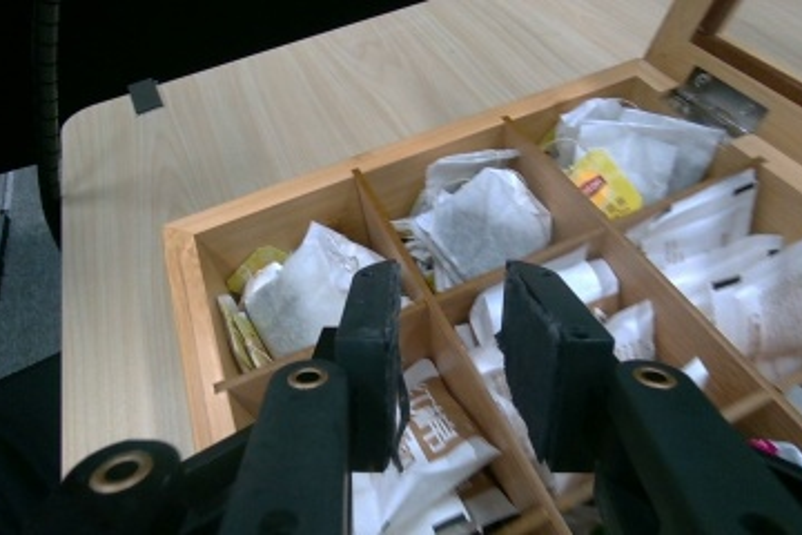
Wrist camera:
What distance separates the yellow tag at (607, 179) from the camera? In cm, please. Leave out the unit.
19.8
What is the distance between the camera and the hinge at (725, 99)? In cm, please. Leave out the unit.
20.0
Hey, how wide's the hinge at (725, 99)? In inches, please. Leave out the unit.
0.7
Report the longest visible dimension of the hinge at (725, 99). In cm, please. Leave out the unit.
3.5
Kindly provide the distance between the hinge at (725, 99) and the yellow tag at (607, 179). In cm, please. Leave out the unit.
6.1
